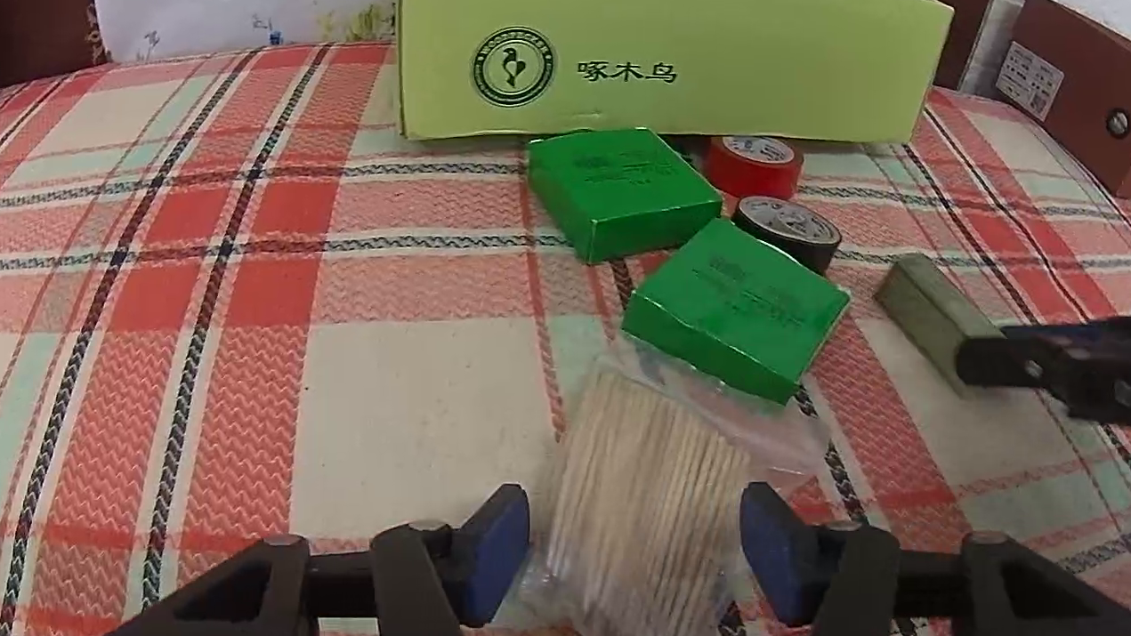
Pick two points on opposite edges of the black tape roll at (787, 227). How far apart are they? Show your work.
Physical size ~ 4.3 cm
Edge pixels: (742, 200), (834, 253)
Size in the image = sqrt((834 - 742)**2 + (253 - 200)**2) = 106 px
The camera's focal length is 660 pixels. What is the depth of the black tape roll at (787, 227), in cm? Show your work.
Distance from the camera = focal length * physical size / size in the image = 660 * 4.3 / 106 = 26.8 cm
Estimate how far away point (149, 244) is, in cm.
21.2
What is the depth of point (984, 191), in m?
0.370
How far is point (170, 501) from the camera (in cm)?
14.9
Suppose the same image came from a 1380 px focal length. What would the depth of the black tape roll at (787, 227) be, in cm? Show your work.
Distance from the camera = focal length * physical size / size in the image = 1380 * 4.3 / 106 = 56.0 cm
